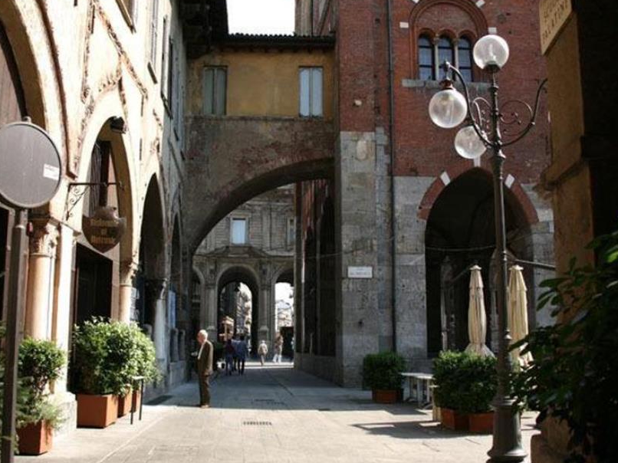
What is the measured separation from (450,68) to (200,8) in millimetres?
12141

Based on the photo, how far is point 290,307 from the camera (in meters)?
73.6

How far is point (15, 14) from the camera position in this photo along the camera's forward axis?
25.6ft

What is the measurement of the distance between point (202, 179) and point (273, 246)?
1131 inches

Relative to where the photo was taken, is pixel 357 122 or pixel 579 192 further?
pixel 357 122

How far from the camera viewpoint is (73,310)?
11.2 metres

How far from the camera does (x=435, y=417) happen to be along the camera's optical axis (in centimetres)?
1228

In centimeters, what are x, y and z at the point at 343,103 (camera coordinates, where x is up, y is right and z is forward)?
(379, 103, 2071)

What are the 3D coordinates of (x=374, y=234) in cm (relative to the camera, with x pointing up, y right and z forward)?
(-8, 188, 2023)

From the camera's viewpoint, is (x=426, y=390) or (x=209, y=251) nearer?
(x=426, y=390)

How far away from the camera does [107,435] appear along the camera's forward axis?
9.74 meters

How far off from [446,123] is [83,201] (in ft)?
19.0

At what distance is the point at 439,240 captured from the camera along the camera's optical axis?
29.4 metres

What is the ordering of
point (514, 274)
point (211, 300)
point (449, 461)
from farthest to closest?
1. point (211, 300)
2. point (514, 274)
3. point (449, 461)

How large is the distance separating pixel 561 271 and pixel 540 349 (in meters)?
1.40

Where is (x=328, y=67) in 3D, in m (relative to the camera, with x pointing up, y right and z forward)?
(5.15, 0.61, 21.94)

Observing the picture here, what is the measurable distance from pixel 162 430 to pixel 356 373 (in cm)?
980

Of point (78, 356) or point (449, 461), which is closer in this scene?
point (449, 461)

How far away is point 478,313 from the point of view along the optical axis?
46.2ft

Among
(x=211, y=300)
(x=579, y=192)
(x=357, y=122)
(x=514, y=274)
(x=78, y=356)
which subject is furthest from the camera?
(x=211, y=300)

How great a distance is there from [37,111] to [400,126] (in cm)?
1397

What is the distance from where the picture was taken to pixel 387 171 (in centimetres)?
2081

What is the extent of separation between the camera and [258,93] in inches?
853
